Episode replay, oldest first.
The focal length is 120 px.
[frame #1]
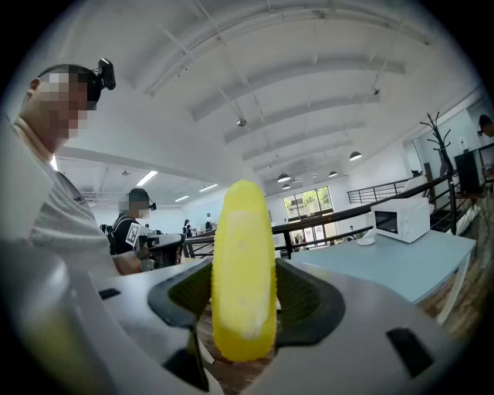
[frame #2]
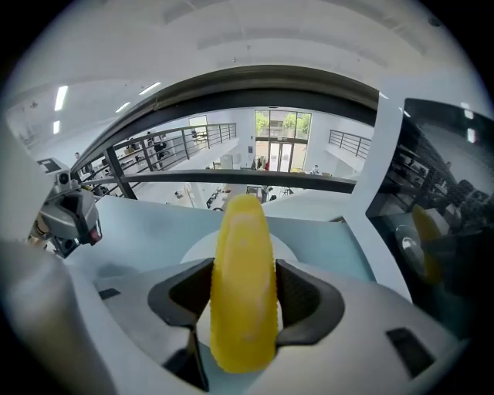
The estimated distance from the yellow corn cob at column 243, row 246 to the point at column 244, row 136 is 23ft.
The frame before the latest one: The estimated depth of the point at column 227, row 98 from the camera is 5ft.
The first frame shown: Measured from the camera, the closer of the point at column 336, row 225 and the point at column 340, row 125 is the point at column 340, row 125.
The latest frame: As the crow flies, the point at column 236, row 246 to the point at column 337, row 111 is 1ft.
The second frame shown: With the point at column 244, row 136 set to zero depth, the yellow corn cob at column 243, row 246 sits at -19ft.
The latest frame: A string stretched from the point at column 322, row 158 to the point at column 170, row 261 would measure 26ft.
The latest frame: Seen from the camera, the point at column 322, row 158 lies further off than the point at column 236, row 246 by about 20ft.
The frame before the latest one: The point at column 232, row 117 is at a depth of 9ft.
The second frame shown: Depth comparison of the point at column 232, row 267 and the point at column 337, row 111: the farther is the point at column 337, row 111.
